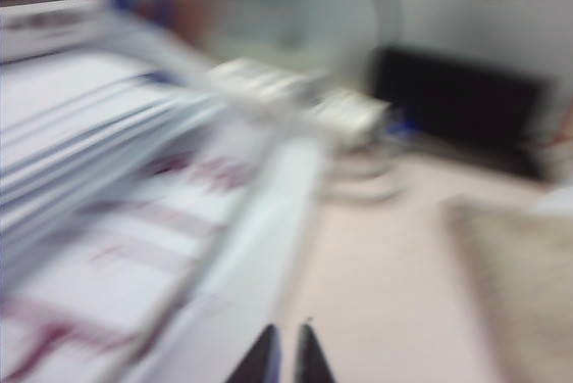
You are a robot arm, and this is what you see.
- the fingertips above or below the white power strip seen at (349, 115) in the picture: below
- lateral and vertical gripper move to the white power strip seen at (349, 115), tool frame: right by 0.8 in, down by 4.9 in
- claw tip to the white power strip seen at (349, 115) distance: 15.5 in
